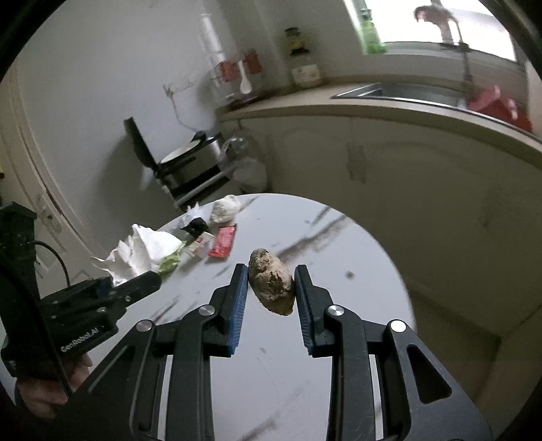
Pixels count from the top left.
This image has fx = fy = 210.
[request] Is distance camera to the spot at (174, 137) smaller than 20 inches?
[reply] No
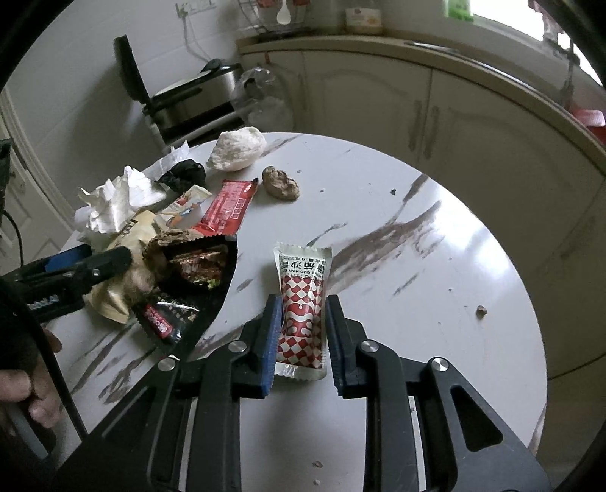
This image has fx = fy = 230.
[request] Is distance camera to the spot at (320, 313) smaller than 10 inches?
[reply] Yes
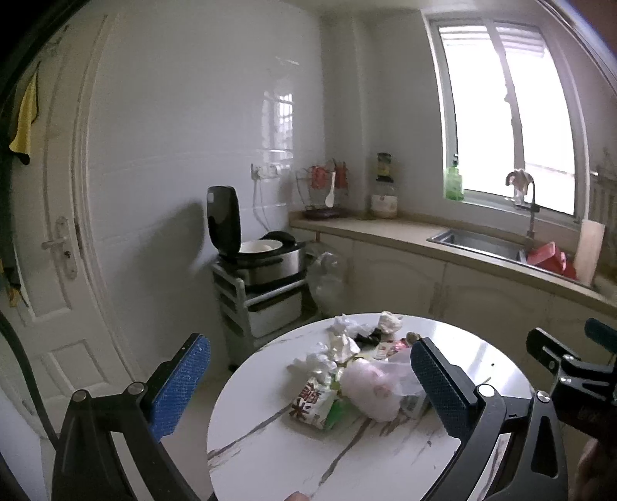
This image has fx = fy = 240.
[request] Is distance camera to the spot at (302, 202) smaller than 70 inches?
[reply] Yes
